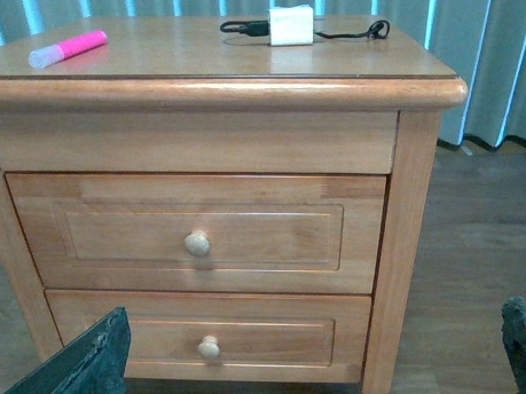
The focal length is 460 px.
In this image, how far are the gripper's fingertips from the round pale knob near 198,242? 0.360 m away.
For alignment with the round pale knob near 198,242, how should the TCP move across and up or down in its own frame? It's 0.081 m left and 0.179 m down in the gripper's frame.
